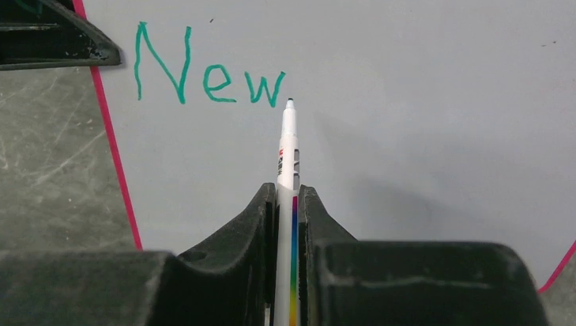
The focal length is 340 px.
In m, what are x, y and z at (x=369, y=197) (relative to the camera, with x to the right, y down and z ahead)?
(0.070, 0.030, 0.294)

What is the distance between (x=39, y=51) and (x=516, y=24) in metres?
0.31

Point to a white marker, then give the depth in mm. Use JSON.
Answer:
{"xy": [286, 162], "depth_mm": 155}

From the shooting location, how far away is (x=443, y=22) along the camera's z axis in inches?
8.36

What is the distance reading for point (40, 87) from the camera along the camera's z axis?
466mm

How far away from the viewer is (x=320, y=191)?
297 millimetres

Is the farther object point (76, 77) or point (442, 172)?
point (76, 77)

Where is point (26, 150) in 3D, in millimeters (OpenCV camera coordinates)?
(-323, -15, 437)

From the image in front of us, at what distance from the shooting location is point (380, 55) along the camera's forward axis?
228 mm

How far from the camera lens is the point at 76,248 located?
398mm

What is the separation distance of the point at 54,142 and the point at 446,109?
454 mm

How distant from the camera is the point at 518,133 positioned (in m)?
0.25

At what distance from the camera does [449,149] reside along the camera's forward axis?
0.854ft

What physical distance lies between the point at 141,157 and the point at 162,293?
0.27 meters

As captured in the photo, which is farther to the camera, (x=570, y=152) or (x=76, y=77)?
(x=76, y=77)

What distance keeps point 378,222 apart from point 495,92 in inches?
5.68

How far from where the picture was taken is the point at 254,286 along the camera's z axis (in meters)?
0.09
